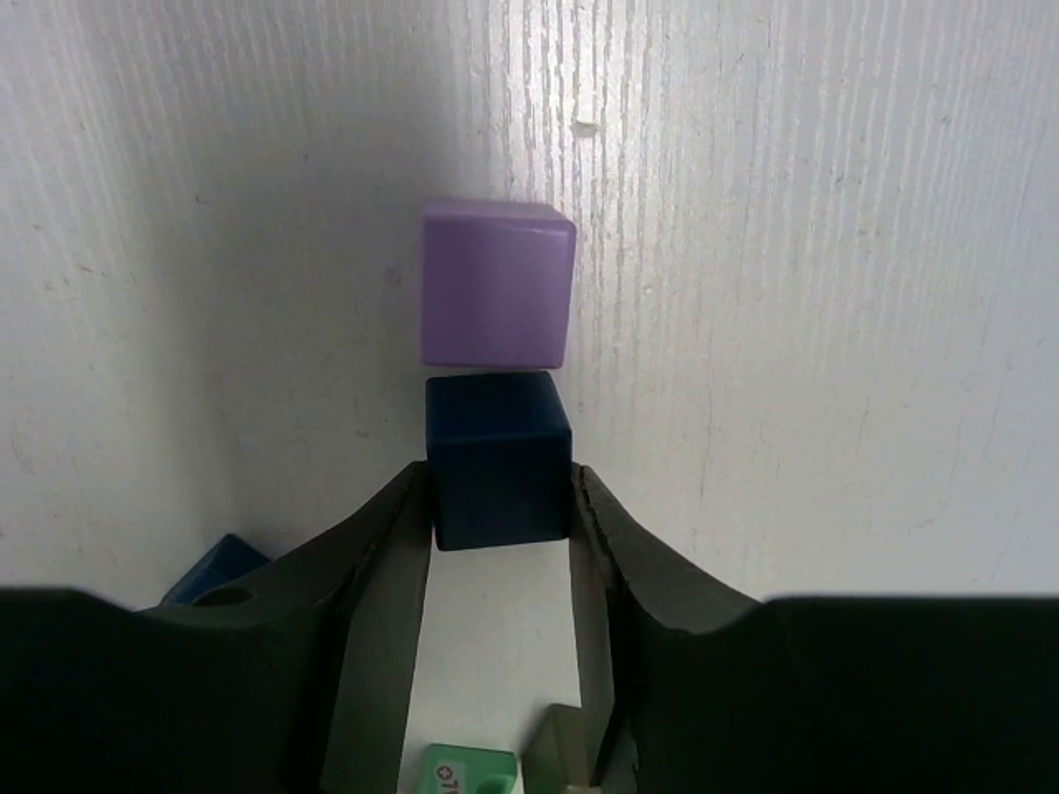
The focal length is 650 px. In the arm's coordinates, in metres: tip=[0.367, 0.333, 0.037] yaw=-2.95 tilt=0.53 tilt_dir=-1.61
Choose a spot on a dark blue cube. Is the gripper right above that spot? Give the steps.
Dark blue cube: pixel (498, 429)
Where the gripper would land: (502, 478)
Error right in the picture ~ -0.002 m
Error up in the picture ~ 0.017 m
Picture right, in the arm's axes = (cos(yaw), sin(yaw)) = (cos(-2.95), sin(-2.95)) = (-0.982, -0.190)
Picture up, in the arm's axes = (-sin(yaw), cos(yaw)) = (0.190, -0.982)
Move = error right * picture right + error up * picture up = -0.002 * (-0.982, -0.190) + 0.017 * (0.190, -0.982) = (0.005, -0.016) m
Target = tip + move = (0.367, 0.333) + (0.005, -0.016) = (0.372, 0.317) m
Distance to move = sqrt(0.005**2 + (-0.016)**2) = 0.017 m
Lined up (within 0.02 m)? 0.017 < 0.02, so yes
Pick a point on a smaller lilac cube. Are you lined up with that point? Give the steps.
Smaller lilac cube: pixel (498, 260)
Where the gripper would land: (502, 478)
Error right in the picture ~ -0.002 m
Error up in the picture ~ 0.051 m
Picture right, in the arm's axes = (cos(yaw), sin(yaw)) = (cos(-2.95), sin(-2.95)) = (-0.982, -0.190)
Picture up, in the arm's axes = (-sin(yaw), cos(yaw)) = (0.190, -0.982)
Move = error right * picture right + error up * picture up = -0.002 * (-0.982, -0.190) + 0.051 * (0.190, -0.982) = (0.012, -0.050) m
Target = tip + move = (0.367, 0.333) + (0.012, -0.050) = (0.379, 0.283) m
Distance to move = sqrt(0.012**2 + (-0.050)**2) = 0.051 m
Lined up (within 0.02 m)? 0.051 >= 0.02, so no
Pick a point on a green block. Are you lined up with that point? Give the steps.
Green block: pixel (454, 770)
Where the gripper would land: (502, 478)
Error right in the picture ~ -0.014 m
Error up in the picture ~ -0.111 m
Picture right, in the arm's axes = (cos(yaw), sin(yaw)) = (cos(-2.95), sin(-2.95)) = (-0.982, -0.190)
Picture up, in the arm's axes = (-sin(yaw), cos(yaw)) = (0.190, -0.982)
Move = error right * picture right + error up * picture up = -0.014 * (-0.982, -0.190) + (-0.111) * (0.190, -0.982) = (-0.007, 0.112) m
Target = tip + move = (0.367, 0.333) + (-0.007, 0.112) = (0.360, 0.445) m
Distance to move = sqrt((-0.007)**2 + 0.112**2) = 0.112 m
Lined up (within 0.02 m)? 0.112 >= 0.02, so no
